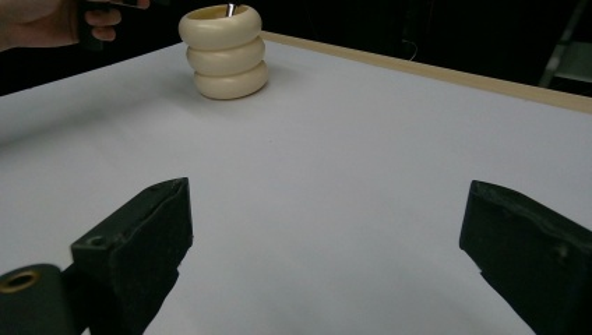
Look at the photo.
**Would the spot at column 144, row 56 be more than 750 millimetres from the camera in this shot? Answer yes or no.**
No

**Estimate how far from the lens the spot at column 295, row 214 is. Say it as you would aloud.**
Two hundred thirty-eight millimetres

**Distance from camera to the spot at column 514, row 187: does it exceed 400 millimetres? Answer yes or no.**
No

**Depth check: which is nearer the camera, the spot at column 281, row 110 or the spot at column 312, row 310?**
The spot at column 312, row 310

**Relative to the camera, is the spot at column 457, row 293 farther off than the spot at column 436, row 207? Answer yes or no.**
No

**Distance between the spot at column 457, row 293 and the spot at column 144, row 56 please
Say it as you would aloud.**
Six hundred twenty-three millimetres

